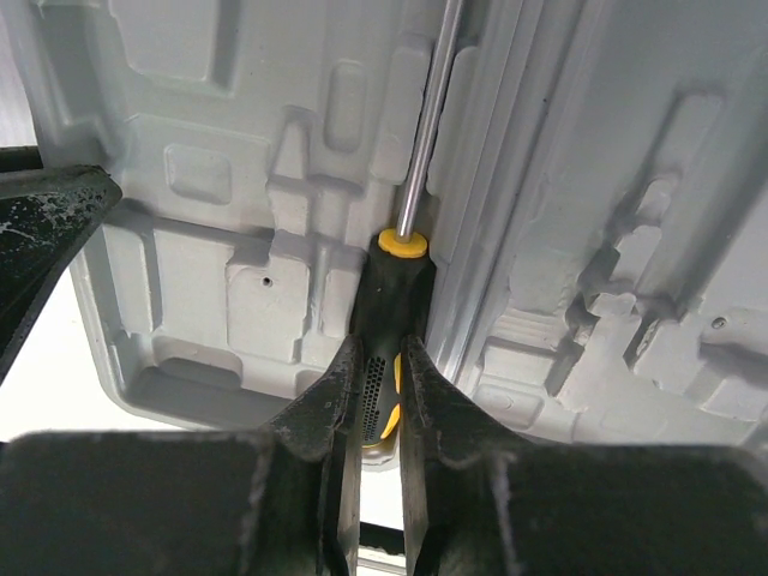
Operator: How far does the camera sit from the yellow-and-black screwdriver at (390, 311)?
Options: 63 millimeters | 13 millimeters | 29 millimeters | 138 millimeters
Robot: 138 millimeters
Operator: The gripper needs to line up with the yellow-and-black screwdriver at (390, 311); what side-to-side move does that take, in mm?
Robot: 3 millimeters to the right
